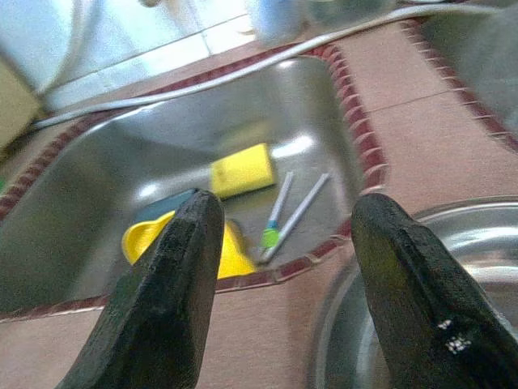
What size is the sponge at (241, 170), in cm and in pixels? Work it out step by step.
Real size ~ 9.4 cm
Edges: (211, 179), (270, 163)
Size in pixels = sqrt((270 - 211)**2 + (179 - 163)**2) = 61 px
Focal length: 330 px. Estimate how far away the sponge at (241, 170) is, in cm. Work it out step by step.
Depth = focal length * real size / size in pixels = 330 * 9.4 / 61 = 50.9 cm
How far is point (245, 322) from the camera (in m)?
0.167
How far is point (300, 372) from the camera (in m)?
0.140
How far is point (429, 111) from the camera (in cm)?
23.2
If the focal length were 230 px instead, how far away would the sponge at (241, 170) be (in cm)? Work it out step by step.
Depth = focal length * real size / size in pixels = 230 * 9.4 / 61 = 35.4 cm
